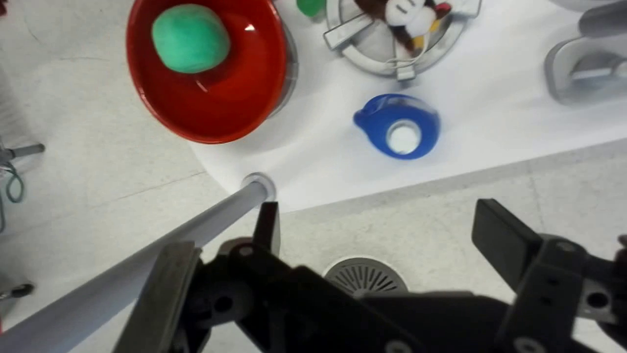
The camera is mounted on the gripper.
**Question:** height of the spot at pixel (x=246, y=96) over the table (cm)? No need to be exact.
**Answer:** 4 centimeters.

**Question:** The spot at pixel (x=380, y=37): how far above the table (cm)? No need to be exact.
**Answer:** 2 centimeters.

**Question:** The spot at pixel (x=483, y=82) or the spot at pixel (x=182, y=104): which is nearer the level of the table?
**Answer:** The spot at pixel (x=483, y=82).

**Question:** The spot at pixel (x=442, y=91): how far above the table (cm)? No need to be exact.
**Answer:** 0 centimeters.

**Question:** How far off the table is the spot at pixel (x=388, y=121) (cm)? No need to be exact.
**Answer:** 10 centimeters.

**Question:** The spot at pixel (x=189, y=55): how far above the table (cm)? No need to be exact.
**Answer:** 8 centimeters.

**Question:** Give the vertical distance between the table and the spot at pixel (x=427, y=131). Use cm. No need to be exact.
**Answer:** 9 centimeters.

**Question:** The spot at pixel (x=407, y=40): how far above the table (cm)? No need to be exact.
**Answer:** 4 centimeters.

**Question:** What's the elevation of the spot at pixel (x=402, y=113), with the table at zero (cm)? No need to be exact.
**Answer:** 9 centimeters.

